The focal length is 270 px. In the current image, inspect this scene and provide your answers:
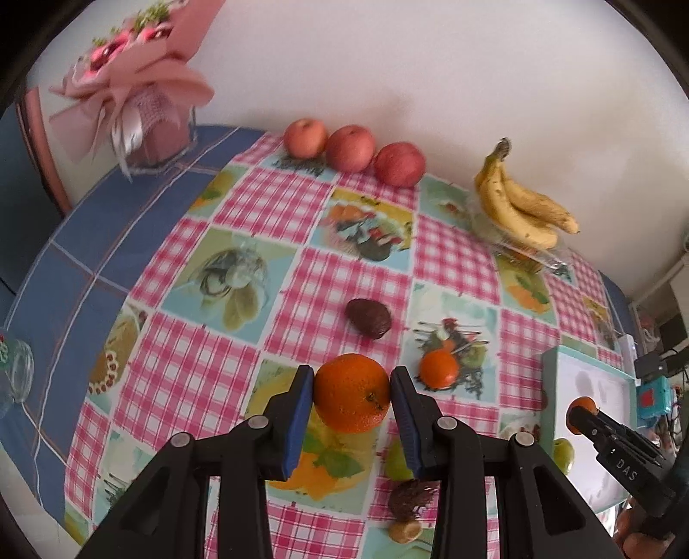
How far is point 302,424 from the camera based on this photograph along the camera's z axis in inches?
3.43

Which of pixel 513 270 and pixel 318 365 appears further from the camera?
pixel 513 270

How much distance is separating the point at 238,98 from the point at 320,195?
30.9 cm

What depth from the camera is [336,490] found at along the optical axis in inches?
6.98

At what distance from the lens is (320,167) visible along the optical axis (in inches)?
14.76

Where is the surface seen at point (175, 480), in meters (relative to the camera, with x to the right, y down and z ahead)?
(-0.044, 0.046, 0.045)

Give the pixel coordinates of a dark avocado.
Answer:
(368, 318)

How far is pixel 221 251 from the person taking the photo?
0.266 metres

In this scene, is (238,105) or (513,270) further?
(238,105)

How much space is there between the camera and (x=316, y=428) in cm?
20.2

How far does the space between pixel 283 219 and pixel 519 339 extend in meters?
0.328

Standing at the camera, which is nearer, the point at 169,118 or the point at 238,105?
the point at 169,118

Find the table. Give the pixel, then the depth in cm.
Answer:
(241, 207), 29.9 cm

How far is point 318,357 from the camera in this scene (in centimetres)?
23.3

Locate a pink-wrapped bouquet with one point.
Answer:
[129, 78]

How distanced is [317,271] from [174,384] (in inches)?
7.20

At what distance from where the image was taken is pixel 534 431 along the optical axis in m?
0.227

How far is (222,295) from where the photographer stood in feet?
0.796

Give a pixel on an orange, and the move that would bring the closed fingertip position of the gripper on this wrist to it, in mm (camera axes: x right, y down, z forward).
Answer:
[352,392], offset (2, 4, -22)

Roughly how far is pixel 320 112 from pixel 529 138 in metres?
0.372

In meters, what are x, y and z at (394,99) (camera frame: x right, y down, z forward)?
(0.075, -0.333, 0.334)
